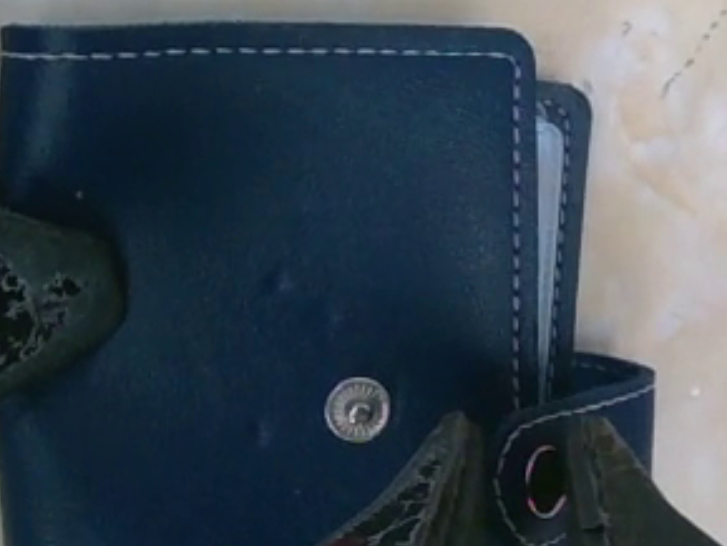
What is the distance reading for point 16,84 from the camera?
0.450 ft

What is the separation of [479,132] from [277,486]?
2.19 inches

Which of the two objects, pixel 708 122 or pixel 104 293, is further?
pixel 708 122

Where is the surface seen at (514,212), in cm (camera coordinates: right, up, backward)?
(2.1, 0.8, -15.0)

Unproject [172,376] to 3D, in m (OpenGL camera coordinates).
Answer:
(-0.024, -0.014, -0.149)

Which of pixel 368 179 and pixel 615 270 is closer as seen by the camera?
pixel 368 179

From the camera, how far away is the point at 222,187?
144 millimetres

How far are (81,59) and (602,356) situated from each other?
8.9 centimetres

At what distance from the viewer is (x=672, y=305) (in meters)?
0.177

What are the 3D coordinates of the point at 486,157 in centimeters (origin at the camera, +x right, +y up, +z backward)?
(1.7, 1.6, -14.8)

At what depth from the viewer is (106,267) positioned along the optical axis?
5.62 inches

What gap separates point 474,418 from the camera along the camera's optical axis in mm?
154

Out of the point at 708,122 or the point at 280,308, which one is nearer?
the point at 280,308

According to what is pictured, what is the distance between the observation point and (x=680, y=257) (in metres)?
0.176

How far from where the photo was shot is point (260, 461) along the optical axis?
152 mm

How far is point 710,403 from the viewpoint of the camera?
181 millimetres

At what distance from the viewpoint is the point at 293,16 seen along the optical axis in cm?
16.0

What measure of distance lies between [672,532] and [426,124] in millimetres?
69

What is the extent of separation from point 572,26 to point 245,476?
3.29 inches
